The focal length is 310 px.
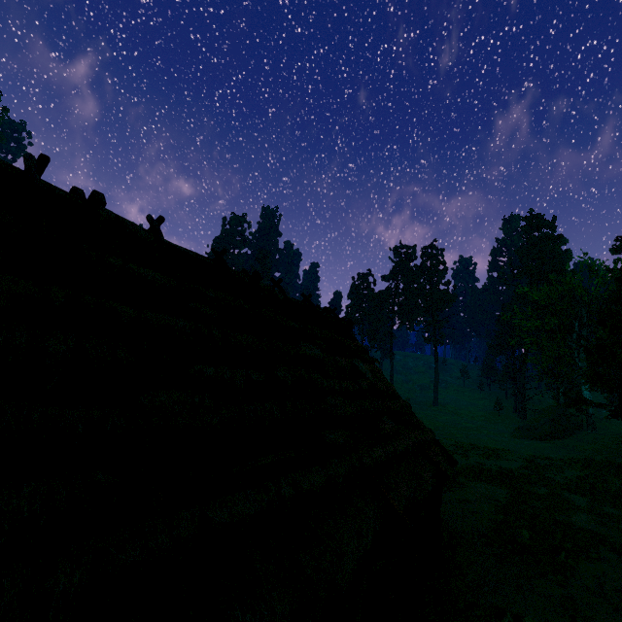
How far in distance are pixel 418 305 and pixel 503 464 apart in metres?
46.7

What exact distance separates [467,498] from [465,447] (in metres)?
18.0

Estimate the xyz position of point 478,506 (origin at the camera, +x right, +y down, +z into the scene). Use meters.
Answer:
(6.97, 8.14, 12.93)

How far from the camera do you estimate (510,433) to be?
4303cm

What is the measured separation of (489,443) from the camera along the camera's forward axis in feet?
116

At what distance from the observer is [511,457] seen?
27.7 meters

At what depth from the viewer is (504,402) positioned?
7256 cm

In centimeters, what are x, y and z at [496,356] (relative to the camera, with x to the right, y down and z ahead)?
(4182, 1021, 7025)

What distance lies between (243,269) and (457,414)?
207 feet

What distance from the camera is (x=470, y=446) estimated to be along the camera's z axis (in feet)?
103

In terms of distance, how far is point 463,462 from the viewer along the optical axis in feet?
77.5

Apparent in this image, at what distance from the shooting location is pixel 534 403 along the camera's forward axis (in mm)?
71562

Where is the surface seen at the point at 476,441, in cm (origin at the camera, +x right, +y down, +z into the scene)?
(1893, 1493, 3553)

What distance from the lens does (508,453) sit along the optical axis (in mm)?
30141

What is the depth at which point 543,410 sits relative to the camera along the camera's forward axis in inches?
1700

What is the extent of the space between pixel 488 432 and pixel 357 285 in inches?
1705
